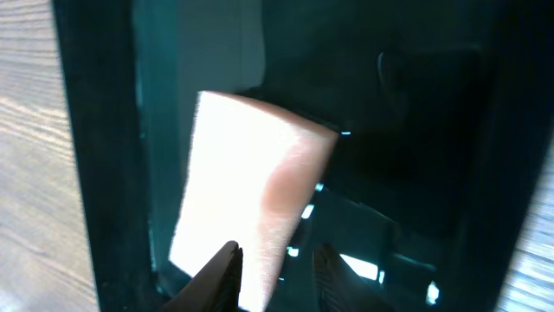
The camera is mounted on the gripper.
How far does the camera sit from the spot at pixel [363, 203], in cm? It's 13 centimetres away.
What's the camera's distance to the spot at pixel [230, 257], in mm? The camera is 80 millimetres from the spot at pixel [230, 257].
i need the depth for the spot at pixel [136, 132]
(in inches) The spot at pixel [136, 132] sits about 7 inches away.
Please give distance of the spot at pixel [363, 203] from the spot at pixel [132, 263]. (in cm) Straight line: 16 centimetres.
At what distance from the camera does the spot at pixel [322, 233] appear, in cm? About 14 centimetres.
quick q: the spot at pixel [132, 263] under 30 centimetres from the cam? Yes.
